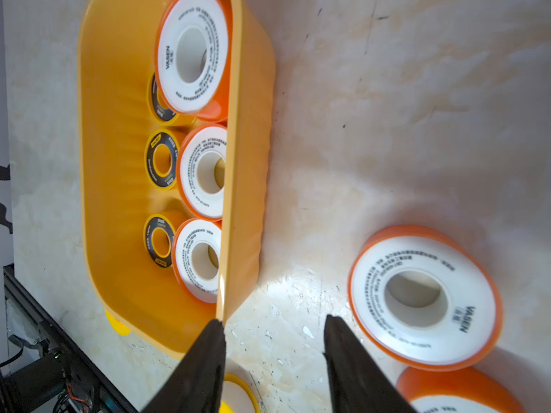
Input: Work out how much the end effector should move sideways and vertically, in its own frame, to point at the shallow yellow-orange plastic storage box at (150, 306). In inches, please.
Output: Left 4in, then down 3in
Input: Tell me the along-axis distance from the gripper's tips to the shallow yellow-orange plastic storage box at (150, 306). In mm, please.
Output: 80mm
